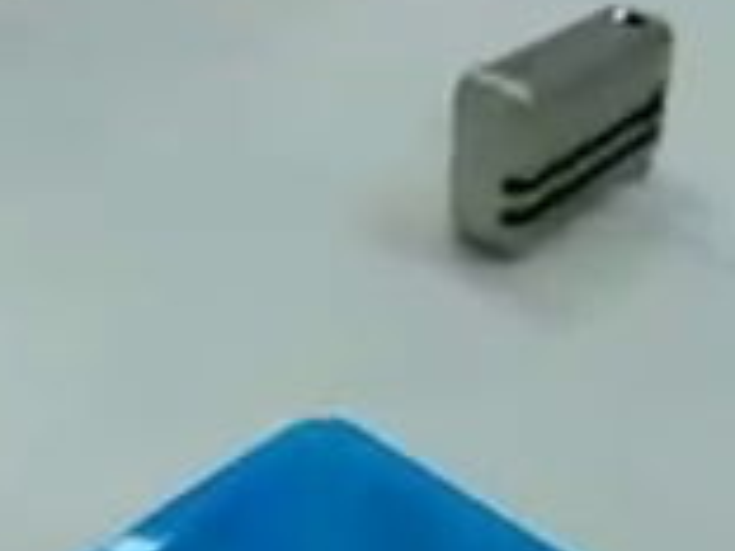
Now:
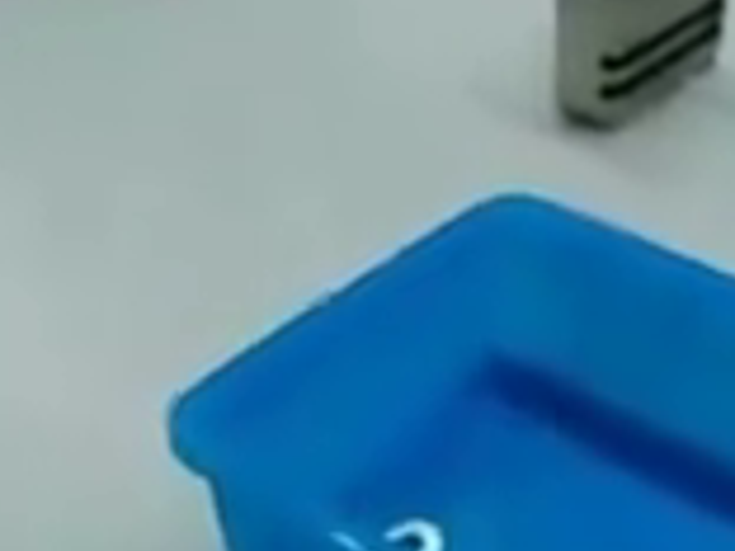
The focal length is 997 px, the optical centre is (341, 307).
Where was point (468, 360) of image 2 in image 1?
out of view
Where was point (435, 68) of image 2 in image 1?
[326, 169]
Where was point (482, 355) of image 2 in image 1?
out of view
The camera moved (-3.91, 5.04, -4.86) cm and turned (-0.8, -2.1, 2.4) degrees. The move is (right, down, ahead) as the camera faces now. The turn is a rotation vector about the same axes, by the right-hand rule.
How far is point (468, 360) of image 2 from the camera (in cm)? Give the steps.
In image 1: out of view, so can't triangulate
Estimated depth ~ 26.8 cm
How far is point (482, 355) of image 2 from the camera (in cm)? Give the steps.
In image 1: out of view, so can't triangulate
Estimated depth ~ 27.0 cm
